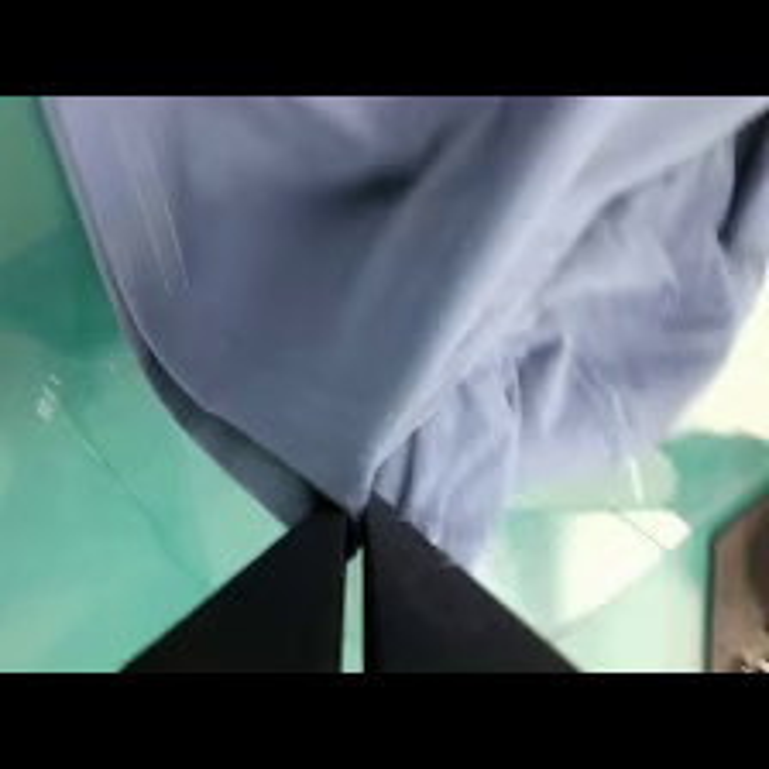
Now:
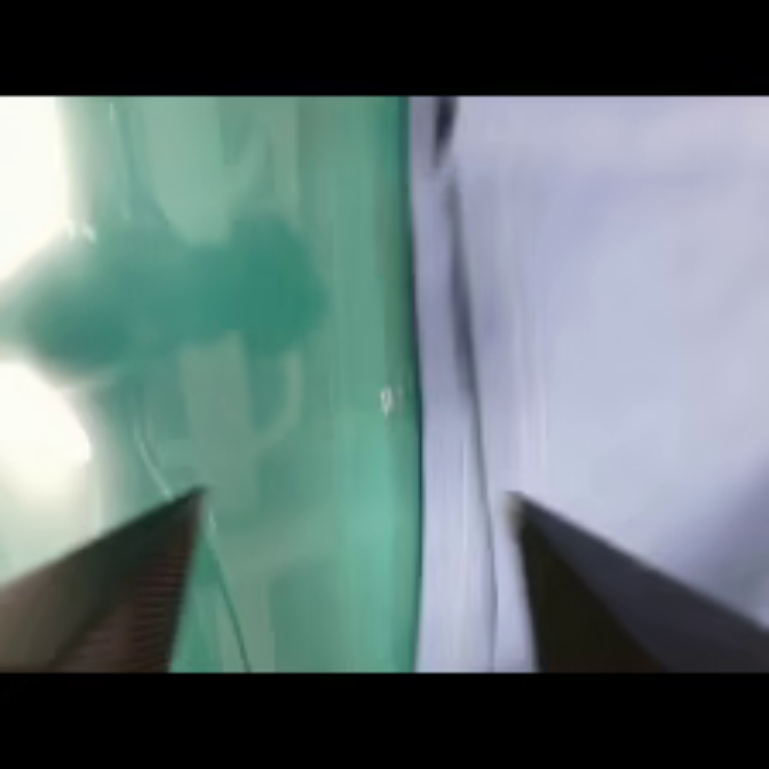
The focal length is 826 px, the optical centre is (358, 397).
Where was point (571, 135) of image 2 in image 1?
out of view
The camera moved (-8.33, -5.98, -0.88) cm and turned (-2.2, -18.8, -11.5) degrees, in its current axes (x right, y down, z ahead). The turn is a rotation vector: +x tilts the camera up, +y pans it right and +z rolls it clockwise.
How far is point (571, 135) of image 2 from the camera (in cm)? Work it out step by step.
Match in image 1: out of view, so can't triangulate
Depth: about 25.0 cm
